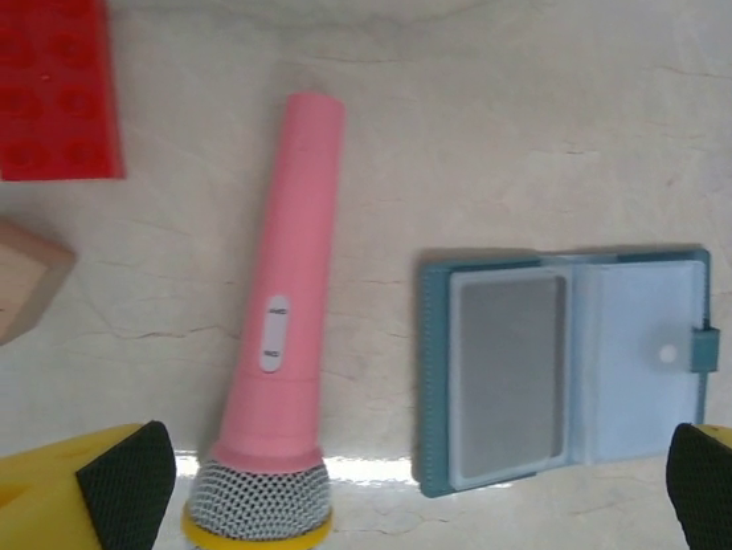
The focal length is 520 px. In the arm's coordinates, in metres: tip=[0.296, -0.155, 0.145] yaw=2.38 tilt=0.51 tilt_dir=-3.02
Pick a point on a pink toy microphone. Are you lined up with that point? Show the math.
Pink toy microphone: pixel (285, 306)
Spot straight below the gripper: (325, 338)
Gap right in the picture ≈ -0.015 m
Gap up in the picture ≈ 0.012 m
Picture right, in the arm's axes = (cos(yaw), sin(yaw)) = (cos(2.38), sin(2.38)) = (-0.724, 0.690)
Picture up, in the arm's axes = (-sin(yaw), cos(yaw)) = (-0.690, -0.724)
Move = gap right × picture right + gap up × picture up = -0.015 × (-0.724, 0.690) + 0.012 × (-0.690, -0.724) = (0.003, -0.019) m
New position = tip + move = (0.296, -0.155) + (0.003, -0.019) = (0.299, -0.174) m
Length of the move = √(0.003² + (-0.019)²) = 0.019 m
Lined up (within 0.02 m)? 0.019 < 0.02, so yes
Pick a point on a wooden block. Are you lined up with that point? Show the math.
Wooden block: pixel (27, 273)
Spot straight below the gripper: (325, 338)
Gap right in the picture ≈ -0.090 m
Gap up in the picture ≈ 0.026 m
Picture right, in the arm's axes = (cos(yaw), sin(yaw)) = (cos(2.38), sin(2.38)) = (-0.724, 0.690)
Picture up, in the arm's axes = (-sin(yaw), cos(yaw)) = (-0.690, -0.724)
Move = gap right × picture right + gap up × picture up = -0.090 × (-0.724, 0.690) + 0.026 × (-0.690, -0.724) = (0.047, -0.081) m
New position = tip + move = (0.296, -0.155) + (0.047, -0.081) = (0.343, -0.236) m
Length of the move = √(0.047² + (-0.081)²) = 0.094 m
Lined up (within 0.02 m)? 0.094 ≥ 0.02, so no
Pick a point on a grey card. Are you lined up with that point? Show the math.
Grey card: pixel (506, 375)
Spot straight below the gripper: (325, 338)
Gap right in the picture ≈ 0.080 m
Gap up in the picture ≈ -0.026 m
Picture right, in the arm's axes = (cos(yaw), sin(yaw)) = (cos(2.38), sin(2.38)) = (-0.724, 0.690)
Picture up, in the arm's axes = (-sin(yaw), cos(yaw)) = (-0.690, -0.724)
Move = gap right × picture right + gap up × picture up = 0.080 × (-0.724, 0.690) + (-0.026) × (-0.690, -0.724) = (-0.040, 0.074) m
New position = tip + move = (0.296, -0.155) + (-0.040, 0.074) = (0.256, -0.081) m
Length of the move = √((-0.040)² + 0.074²) = 0.084 m
Lined up (within 0.02 m)? 0.084 ≥ 0.02, so no
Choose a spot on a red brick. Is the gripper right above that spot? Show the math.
Red brick: pixel (53, 76)
Spot straight below the gripper: (325, 338)
Gap right in the picture ≈ -0.082 m
Gap up in the picture ≈ 0.088 m
Picture right, in the arm's axes = (cos(yaw), sin(yaw)) = (cos(2.38), sin(2.38)) = (-0.724, 0.690)
Picture up, in the arm's axes = (-sin(yaw), cos(yaw)) = (-0.690, -0.724)
Move = gap right × picture right + gap up × picture up = -0.082 × (-0.724, 0.690) + 0.088 × (-0.690, -0.724) = (-0.001, -0.120) m
New position = tip + move = (0.296, -0.155) + (-0.001, -0.120) = (0.295, -0.275) m
Length of the move = √((-0.001)² + (-0.120)²) = 0.120 m
Lined up (within 0.02 m)? 0.120 ≥ 0.02, so no
